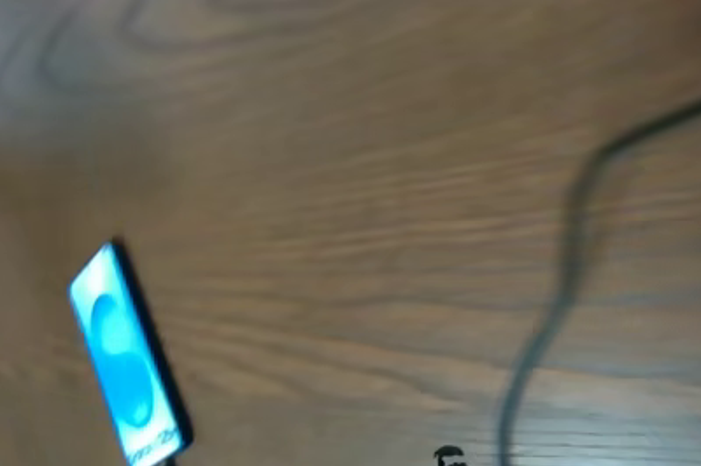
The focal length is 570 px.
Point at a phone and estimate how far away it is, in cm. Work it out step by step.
Pixel: (114, 319)
Edge pixels: (90, 259), (164, 460)
Apparent size = sqrt((164 - 90)**2 + (460 - 259)**2) = 214 px
Real size ~ 15.6 cm
Depth = focal length * real size / apparent size = 570 * 15.6 / 214 = 41.6 cm
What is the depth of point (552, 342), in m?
0.243
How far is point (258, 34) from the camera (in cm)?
31.9
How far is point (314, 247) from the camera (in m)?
0.309
